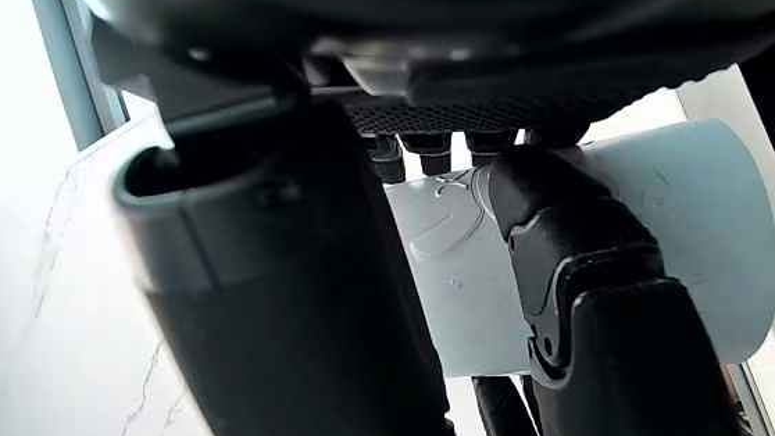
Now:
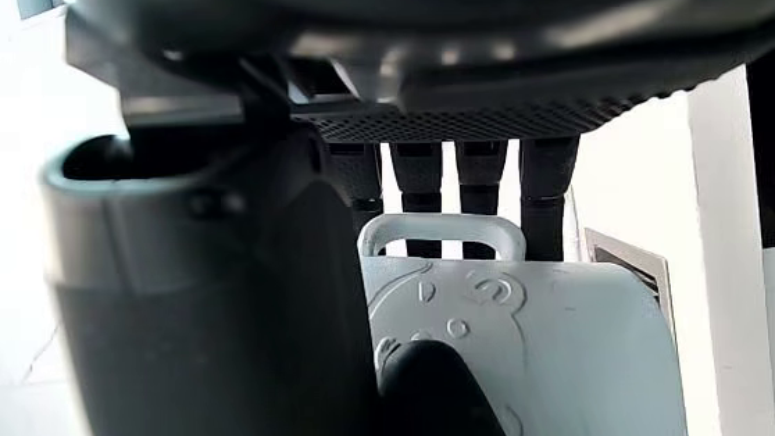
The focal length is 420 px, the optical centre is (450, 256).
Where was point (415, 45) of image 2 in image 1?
on the gripper
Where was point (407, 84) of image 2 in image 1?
on the gripper
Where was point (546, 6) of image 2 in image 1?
on the gripper
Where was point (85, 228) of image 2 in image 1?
moved
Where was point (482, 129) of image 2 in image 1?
on the gripper
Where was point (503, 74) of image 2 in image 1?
on the gripper
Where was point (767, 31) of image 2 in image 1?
on the gripper
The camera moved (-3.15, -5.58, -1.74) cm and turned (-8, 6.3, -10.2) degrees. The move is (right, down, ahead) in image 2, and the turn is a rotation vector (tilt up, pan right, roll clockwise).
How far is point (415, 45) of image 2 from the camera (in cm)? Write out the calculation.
Match in image 1: it moves with the camera, so can't triangulate
Depth by eye: about 4.7 cm
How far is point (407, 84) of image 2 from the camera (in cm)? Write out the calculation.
Match in image 1: it moves with the camera, so can't triangulate
Depth by eye: about 5.5 cm
